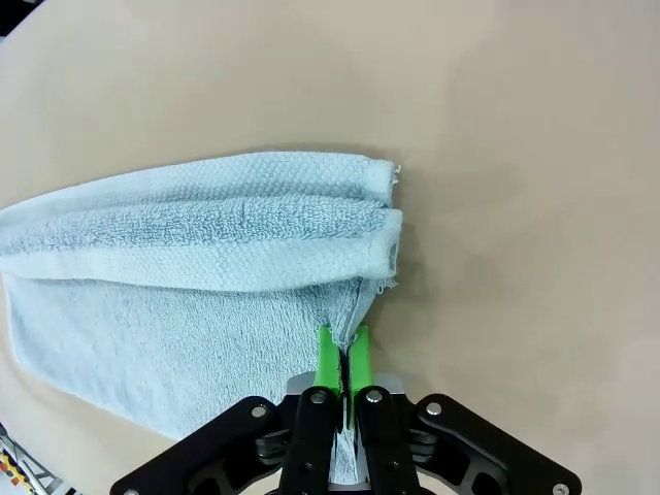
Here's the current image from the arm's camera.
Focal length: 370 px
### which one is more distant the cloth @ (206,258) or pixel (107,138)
Pixel (107,138).

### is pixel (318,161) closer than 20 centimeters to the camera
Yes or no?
Yes.

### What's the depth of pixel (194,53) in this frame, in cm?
Approx. 13.9 centimeters.

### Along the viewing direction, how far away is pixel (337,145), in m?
Approx. 0.134 meters.

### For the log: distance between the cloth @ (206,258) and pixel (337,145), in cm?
Approx. 6.6 centimeters.

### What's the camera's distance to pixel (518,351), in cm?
Approx. 13.8 centimeters.

